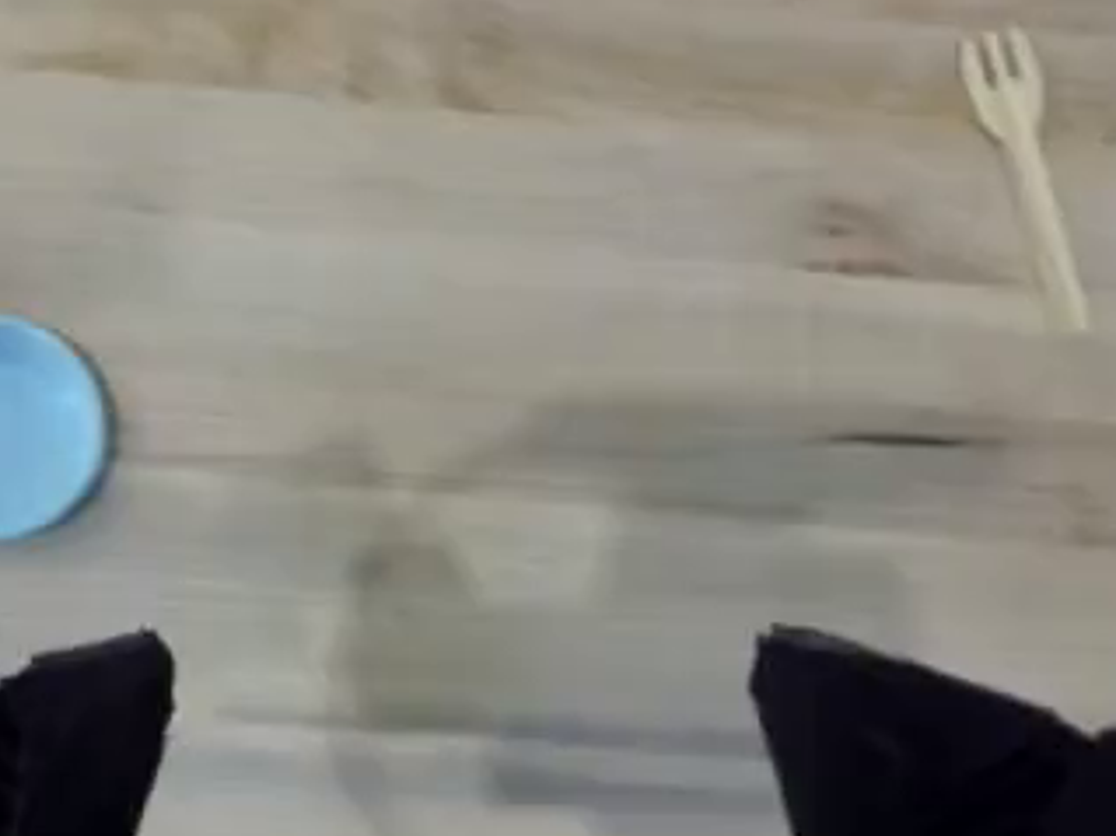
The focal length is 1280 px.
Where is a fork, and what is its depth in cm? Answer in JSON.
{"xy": [1023, 155], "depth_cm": 45.8}
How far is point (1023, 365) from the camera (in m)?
0.47
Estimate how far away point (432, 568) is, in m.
0.47
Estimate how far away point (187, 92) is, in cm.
45.4
